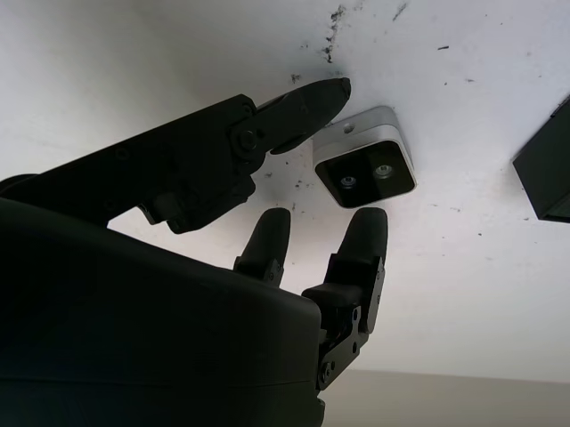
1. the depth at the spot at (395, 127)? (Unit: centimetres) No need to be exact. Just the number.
16
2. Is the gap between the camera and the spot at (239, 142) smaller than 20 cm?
yes
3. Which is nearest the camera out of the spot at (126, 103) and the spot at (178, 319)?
spot at (178, 319)
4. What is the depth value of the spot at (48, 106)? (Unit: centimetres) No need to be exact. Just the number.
18
